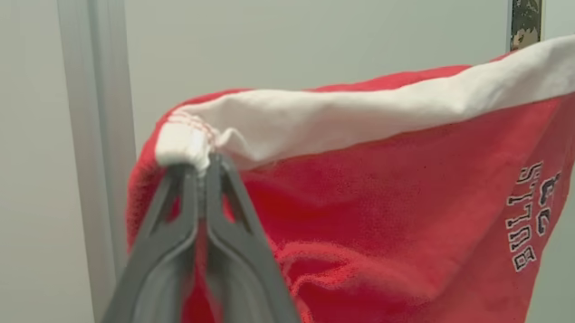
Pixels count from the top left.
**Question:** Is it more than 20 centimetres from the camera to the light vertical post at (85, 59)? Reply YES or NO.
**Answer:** YES

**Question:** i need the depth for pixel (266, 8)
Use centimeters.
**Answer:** 57.7 centimetres

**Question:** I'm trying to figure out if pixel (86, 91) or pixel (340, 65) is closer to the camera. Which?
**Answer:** Pixel (86, 91)

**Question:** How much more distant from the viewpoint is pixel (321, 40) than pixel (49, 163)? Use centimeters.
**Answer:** 27.0 centimetres

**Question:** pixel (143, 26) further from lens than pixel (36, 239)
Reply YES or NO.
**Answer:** YES

